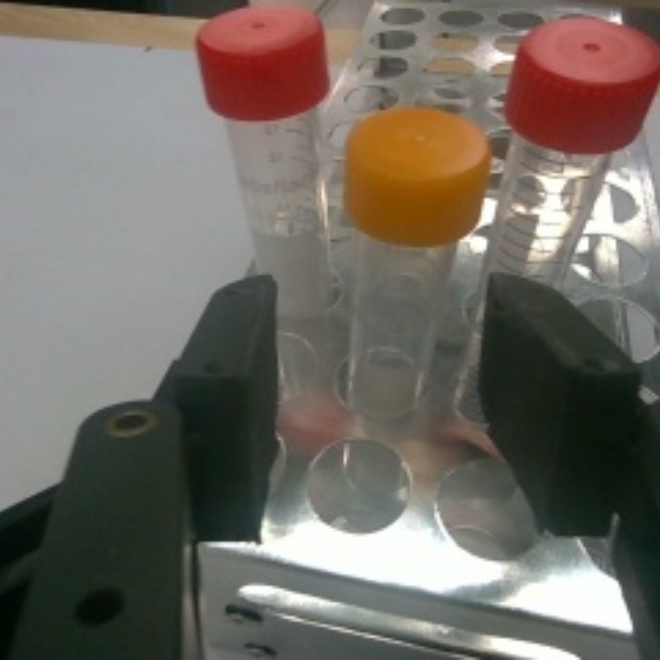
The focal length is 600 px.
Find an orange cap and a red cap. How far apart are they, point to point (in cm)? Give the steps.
Orange cap: at (416, 147), depth ≈ 8.3 cm
Red cap: at (259, 45), depth ≈ 9.1 cm
Offset in the image plane ≈ 2.9 cm
Depth offset = 9.1 - 8.3 = 0.8 cm
Total distance = √(offset in the image plane² + depth offset²) = √(2.9² + 0.8²) = 3.0 cm
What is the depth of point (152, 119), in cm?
34.0
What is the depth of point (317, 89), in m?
0.097
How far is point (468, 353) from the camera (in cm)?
11.9
